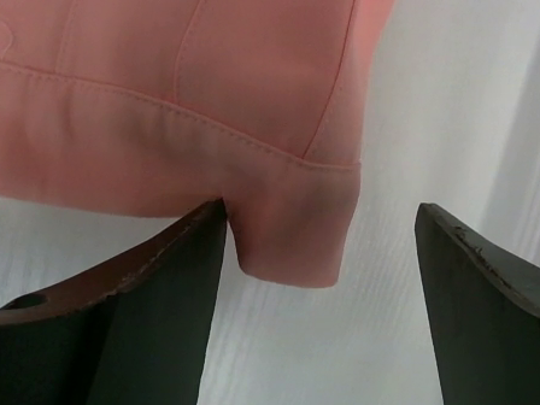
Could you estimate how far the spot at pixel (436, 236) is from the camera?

About 12.9cm.

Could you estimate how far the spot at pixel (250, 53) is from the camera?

About 15.1cm.

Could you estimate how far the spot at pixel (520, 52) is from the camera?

About 22.1cm.

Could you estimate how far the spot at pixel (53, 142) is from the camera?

About 15.7cm.

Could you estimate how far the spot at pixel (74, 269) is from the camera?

About 18.5cm.

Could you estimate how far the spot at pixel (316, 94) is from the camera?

About 15.0cm.

